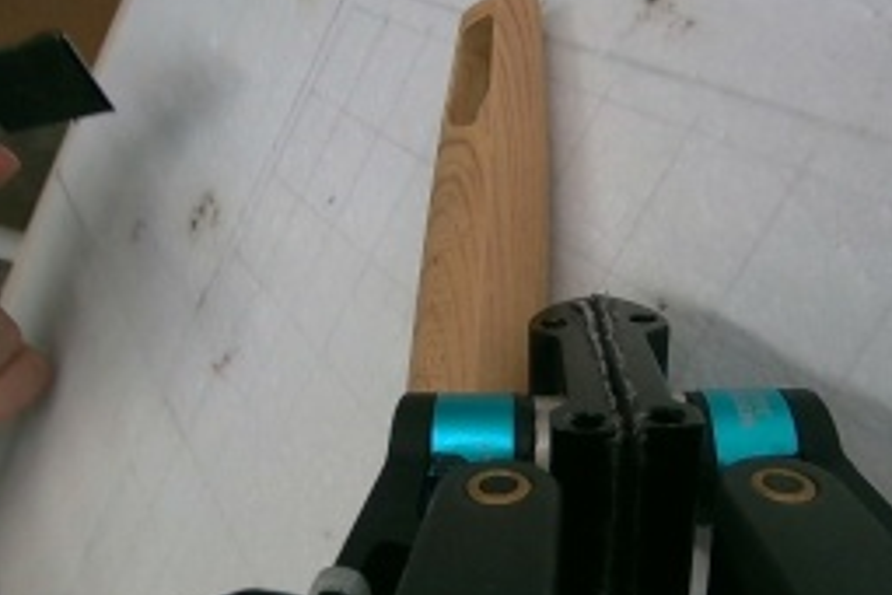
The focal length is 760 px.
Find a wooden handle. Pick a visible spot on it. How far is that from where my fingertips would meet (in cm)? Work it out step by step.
Where the fingertips would meet: at (574, 379), depth: about 11.2 cm
Wooden handle: at (484, 250), depth: about 10.7 cm
Ahead = object depth - fingertip depth = 10.7 - 11.2 = -0.5 cm
Right of the fingertips: about -1.3 cm
Down from the fingertips: about -1.8 cm
Straight-line distance = sqrt(ahead^2 + right^2 + down^2) = sqrt((-0.5)^2 + (-1.3)^2 + (-1.8)^2) = 2.3 cm
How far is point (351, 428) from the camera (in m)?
0.152
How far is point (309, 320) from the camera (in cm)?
17.3
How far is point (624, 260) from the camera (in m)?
0.115
